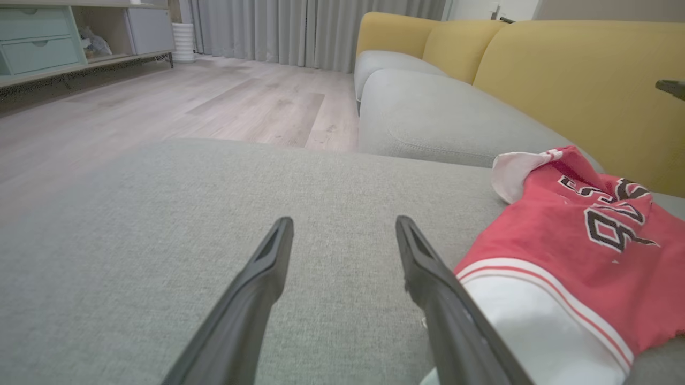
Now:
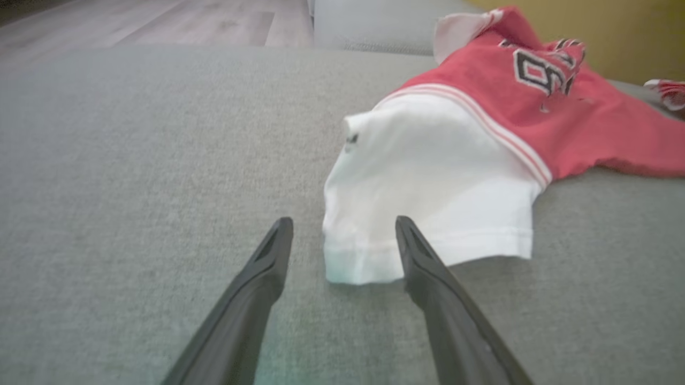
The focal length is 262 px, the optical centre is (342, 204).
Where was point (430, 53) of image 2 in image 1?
[475, 156]
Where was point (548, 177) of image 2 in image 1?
[630, 359]
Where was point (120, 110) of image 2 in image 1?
[205, 226]
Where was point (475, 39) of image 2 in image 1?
[533, 173]
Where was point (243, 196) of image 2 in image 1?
[318, 352]
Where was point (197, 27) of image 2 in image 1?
[257, 103]
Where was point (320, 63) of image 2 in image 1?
[381, 180]
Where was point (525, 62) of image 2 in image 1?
[596, 220]
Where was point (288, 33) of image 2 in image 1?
[335, 114]
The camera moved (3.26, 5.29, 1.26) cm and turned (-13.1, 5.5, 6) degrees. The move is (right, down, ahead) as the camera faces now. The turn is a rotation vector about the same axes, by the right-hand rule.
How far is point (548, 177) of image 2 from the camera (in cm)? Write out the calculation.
Same point in image 1: (630, 359)
Lens distortion: too large to triangulate
Depth by eye ~ 15.0 cm
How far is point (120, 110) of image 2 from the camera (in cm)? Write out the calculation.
Same point in image 1: (205, 226)
Lens distortion: too large to triangulate
Depth by eye ~ 18.6 cm
